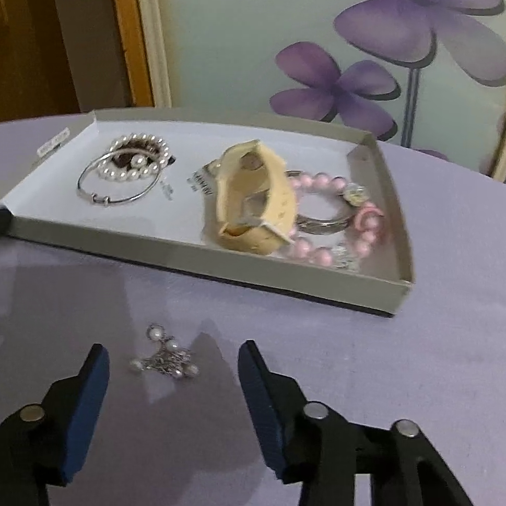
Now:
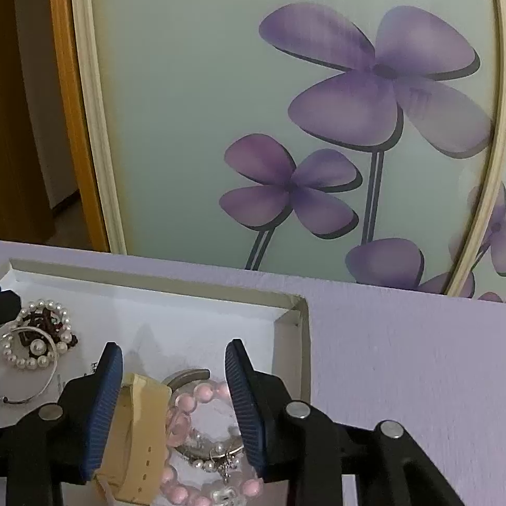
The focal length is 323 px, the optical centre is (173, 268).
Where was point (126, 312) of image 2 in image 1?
[215, 142]
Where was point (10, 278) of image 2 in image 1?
[92, 130]
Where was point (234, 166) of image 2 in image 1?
[284, 69]
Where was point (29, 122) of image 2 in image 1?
[64, 49]
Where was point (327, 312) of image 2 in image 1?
[386, 157]
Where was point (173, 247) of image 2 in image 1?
hidden
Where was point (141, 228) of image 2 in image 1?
hidden
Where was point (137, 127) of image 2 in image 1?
[192, 31]
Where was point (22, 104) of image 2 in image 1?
[56, 32]
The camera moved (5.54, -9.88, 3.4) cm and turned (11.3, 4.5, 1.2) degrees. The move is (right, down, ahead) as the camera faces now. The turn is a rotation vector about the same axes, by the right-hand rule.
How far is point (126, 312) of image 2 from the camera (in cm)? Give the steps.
Same point in image 1: (215, 142)
Lens distortion: too large to triangulate
Estimated depth ~ 27.4 cm
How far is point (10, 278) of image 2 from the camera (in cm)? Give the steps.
Same point in image 1: (92, 130)
Lens distortion: too large to triangulate
Estimated depth ~ 31.6 cm
